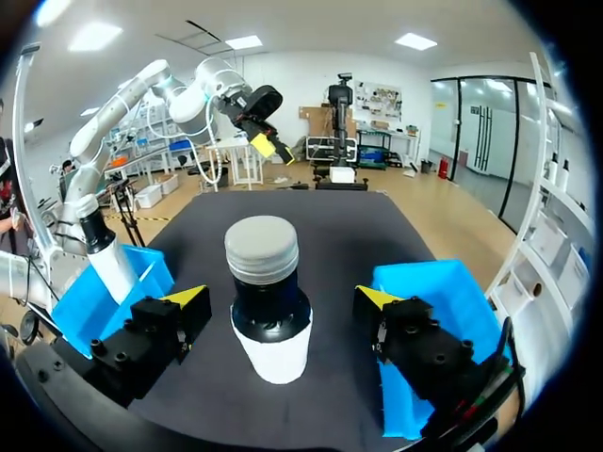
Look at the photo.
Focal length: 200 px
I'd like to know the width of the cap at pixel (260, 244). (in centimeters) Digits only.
4

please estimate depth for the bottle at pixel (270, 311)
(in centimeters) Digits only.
11

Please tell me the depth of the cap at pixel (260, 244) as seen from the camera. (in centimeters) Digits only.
10

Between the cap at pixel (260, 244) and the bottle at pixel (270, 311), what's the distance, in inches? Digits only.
2

